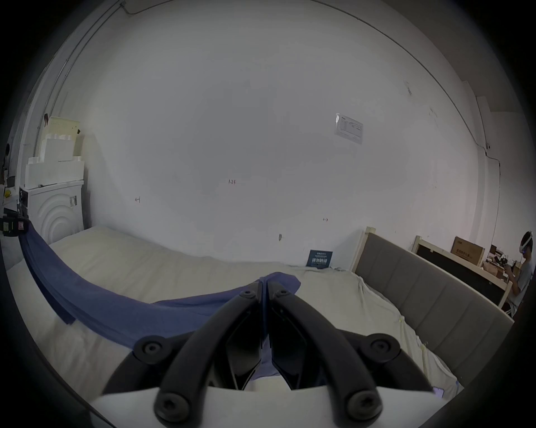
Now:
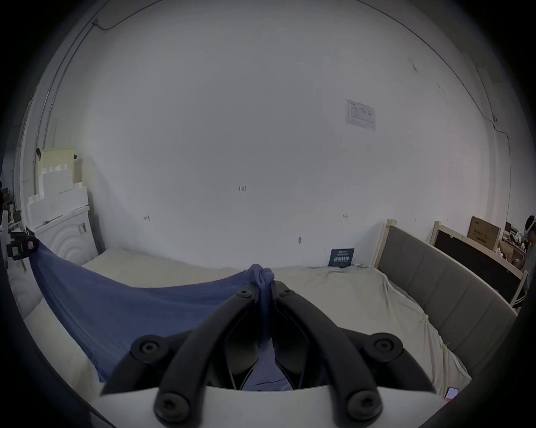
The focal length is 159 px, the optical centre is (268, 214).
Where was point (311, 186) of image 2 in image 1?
[295, 187]
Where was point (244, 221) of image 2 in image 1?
[229, 212]
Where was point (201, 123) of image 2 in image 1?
[203, 117]
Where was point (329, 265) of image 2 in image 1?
[307, 265]
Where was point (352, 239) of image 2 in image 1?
[330, 243]
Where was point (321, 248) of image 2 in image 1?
[300, 248]
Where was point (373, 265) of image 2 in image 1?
[351, 269]
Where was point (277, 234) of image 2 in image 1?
[259, 228]
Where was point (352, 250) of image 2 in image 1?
[330, 253]
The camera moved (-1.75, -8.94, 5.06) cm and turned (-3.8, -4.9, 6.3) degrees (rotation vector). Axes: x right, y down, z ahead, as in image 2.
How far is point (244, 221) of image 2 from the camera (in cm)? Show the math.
In image 1: (229, 212)
Lens distortion: small
Corrected for the turn = (229, 212) rotated by (3.8, 4.9, -6.3) degrees = (243, 205)
Shift in y = 205 − 221 = -16 px
Pixels from centre = 205 − 214 = -9 px
Depth = (focal length × move down − pixels from centre × move ahead) ÷ shift = (159 × (-8.94) − (-9) × 5.06) ÷ (-16) = (-1421.46 − (-45.54)) ÷ (-16) = -1375.92 ÷ (-16) = 86.0 cm
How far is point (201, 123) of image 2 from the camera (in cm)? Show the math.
In image 1: (203, 117)
Lens distortion: too large to triangulate
Depth by eye ≈ 71.4 cm
